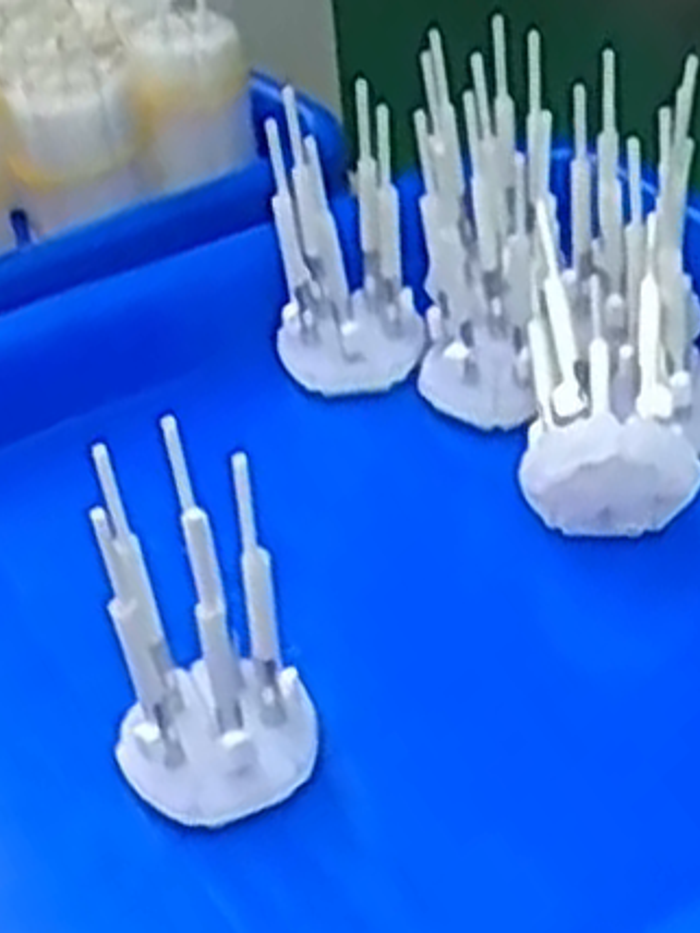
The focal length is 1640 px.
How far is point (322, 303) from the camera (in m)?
0.401
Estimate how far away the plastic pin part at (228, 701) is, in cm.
30.8
